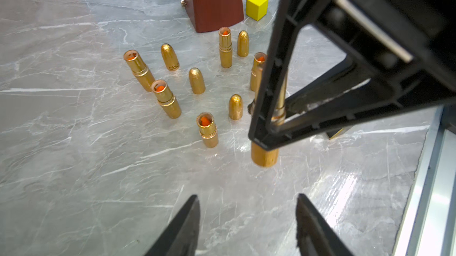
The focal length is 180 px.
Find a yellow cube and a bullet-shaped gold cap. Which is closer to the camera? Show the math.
Yellow cube: pixel (257, 5), depth ≈ 31.9 cm
Bullet-shaped gold cap: pixel (196, 78), depth ≈ 23.4 cm
Depths: 23.4 < 31.9
Closer to the camera: bullet-shaped gold cap
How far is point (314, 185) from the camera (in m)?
0.210
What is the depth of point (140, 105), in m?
0.242
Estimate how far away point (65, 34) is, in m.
0.294
